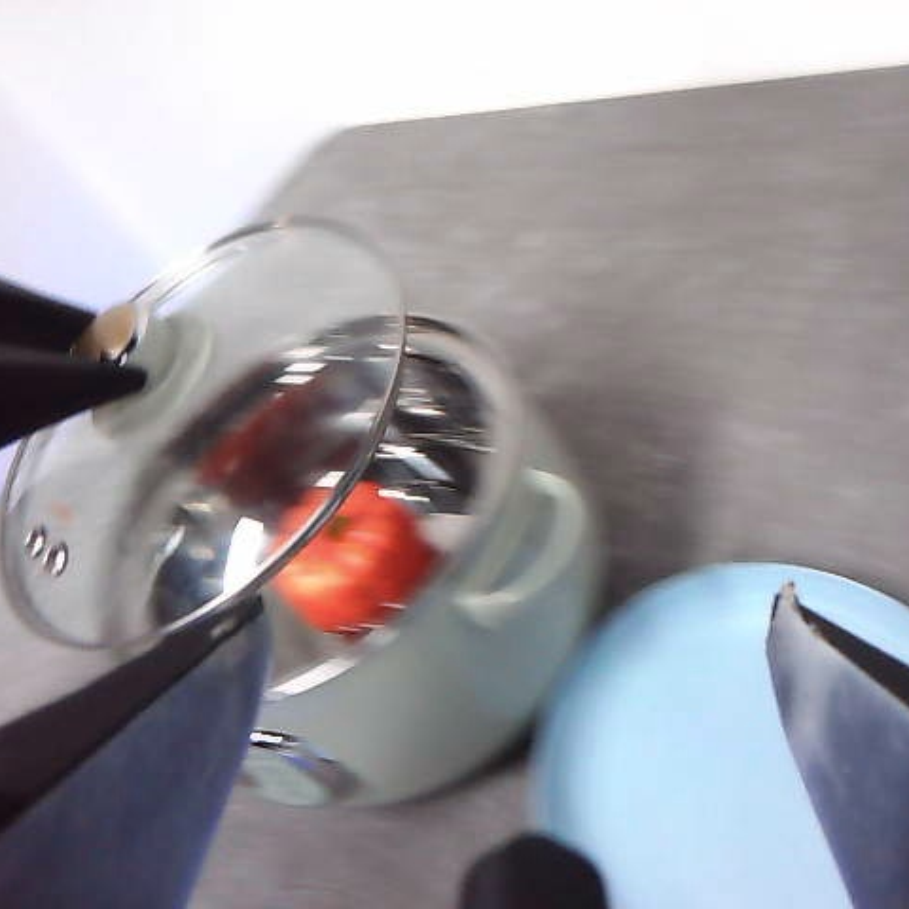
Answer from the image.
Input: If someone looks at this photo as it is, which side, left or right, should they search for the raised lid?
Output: Left
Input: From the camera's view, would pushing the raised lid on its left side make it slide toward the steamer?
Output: Yes
